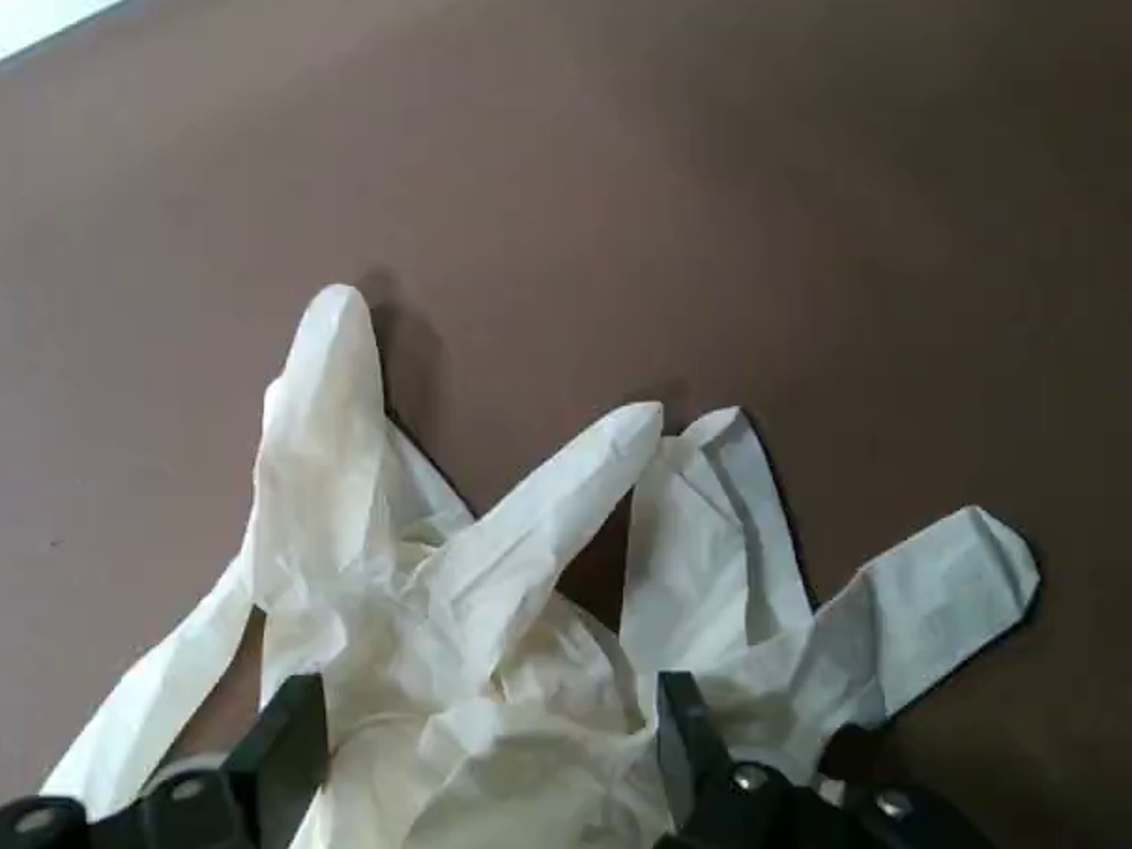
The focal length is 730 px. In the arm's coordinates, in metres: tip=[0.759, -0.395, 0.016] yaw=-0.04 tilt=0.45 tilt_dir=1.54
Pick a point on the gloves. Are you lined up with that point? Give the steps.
Gloves: at (496, 642)
Going straight down, the gripper lands at: (496, 692)
Offset right in the picture ≈ 0.001 m
Offset up in the picture ≈ 0.010 m
Picture right, in the arm's axes = (cos(yaw), sin(yaw)) = (cos(-0.04), sin(-0.04)) = (0.999, -0.040)
Picture up, in the arm's axes = (-sin(yaw), cos(yaw)) = (0.040, 0.999)
Move = offset right · picture right + offset up · picture up = 0.001 · (0.999, -0.040) + 0.010 · (0.040, 0.999) = (0.001, 0.010) m
Goal = tip + move = (0.759, -0.395) + (0.001, 0.010) = (0.760, -0.385) m
Distance to move = √(0.001² + 0.010²) = 0.010 m
Lined up (within 0.02 m)? 0.010 < 0.02, so yes
